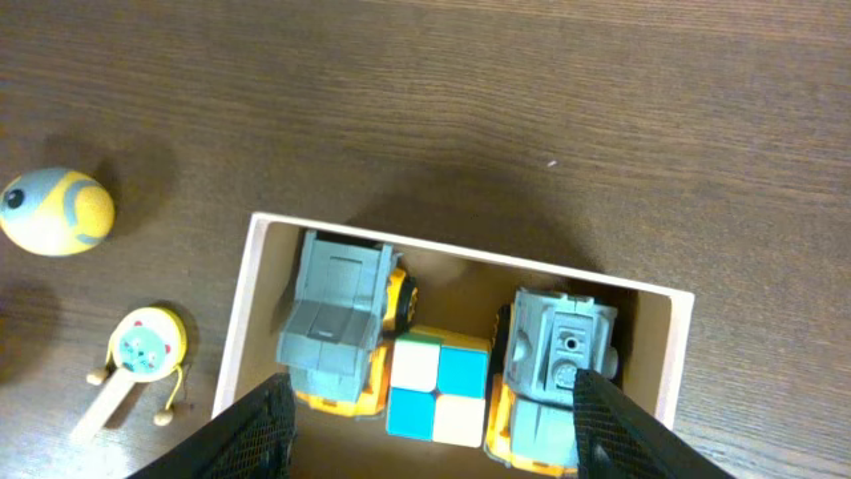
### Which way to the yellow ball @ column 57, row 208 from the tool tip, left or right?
Left

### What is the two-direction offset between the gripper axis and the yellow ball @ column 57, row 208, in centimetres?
Left: 22.9 centimetres, down: 2.3 centimetres

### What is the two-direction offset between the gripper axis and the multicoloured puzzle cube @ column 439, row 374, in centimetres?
Right: 0.9 centimetres, down: 8.9 centimetres

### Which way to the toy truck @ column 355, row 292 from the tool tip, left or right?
Left

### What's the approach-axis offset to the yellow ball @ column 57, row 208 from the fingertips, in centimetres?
17.7 centimetres

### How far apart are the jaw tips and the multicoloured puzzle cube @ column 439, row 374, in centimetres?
13.8 centimetres

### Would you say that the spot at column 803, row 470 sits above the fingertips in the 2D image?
No

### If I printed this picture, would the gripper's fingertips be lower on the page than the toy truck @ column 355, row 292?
Yes

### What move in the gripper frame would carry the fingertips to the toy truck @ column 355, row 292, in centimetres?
Left: 3.5 centimetres, down: 4.7 centimetres, forward: 12.0 centimetres

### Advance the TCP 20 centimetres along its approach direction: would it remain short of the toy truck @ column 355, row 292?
No

